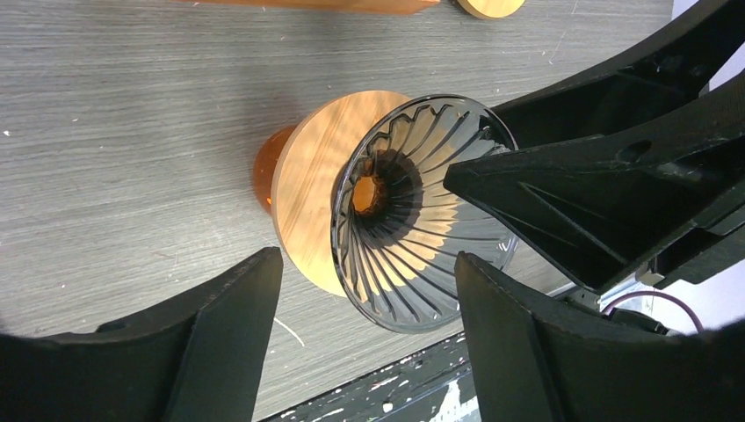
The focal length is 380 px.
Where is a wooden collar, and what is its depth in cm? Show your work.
Pixel: (312, 188)
Opposite edges: (298, 269), (353, 93)
Apparent size = sqrt((353 - 298)**2 + (269 - 93)**2) = 184 px
Real size ~ 9.7 cm
Distance from the camera = focal length * real size / apparent size = 380 * 9.7 / 184 = 20.0 cm
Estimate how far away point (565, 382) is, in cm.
6.5
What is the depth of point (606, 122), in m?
0.168
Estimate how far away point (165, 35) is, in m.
0.268
